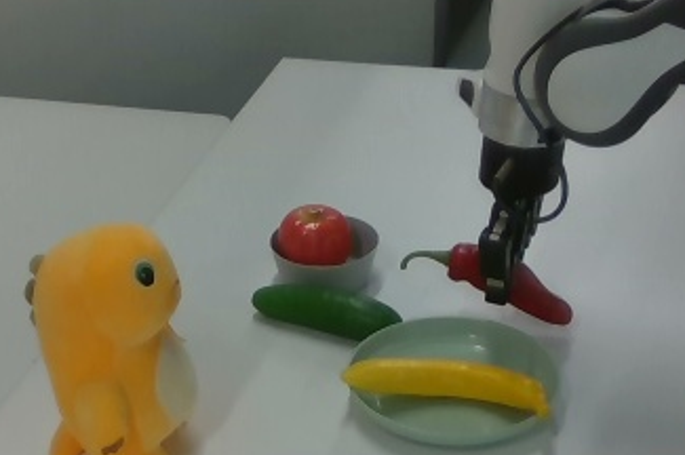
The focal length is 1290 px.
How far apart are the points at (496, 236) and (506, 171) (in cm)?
6.0
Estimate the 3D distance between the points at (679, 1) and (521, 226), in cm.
31.2
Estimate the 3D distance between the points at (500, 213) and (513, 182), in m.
0.036
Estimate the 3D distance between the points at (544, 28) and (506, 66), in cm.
5.0
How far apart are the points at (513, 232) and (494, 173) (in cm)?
6.5
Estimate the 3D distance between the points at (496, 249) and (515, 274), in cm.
11.2
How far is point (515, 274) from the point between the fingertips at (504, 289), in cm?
2.1
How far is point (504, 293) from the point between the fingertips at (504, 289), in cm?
2.9
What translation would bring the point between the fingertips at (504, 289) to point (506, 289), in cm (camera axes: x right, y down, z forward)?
-0.5, 0.3, -3.1
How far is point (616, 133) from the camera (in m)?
1.023
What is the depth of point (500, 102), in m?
1.147
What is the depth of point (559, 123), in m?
1.038
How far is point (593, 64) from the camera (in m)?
0.994
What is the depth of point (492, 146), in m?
1.188
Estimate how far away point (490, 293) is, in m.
1.279
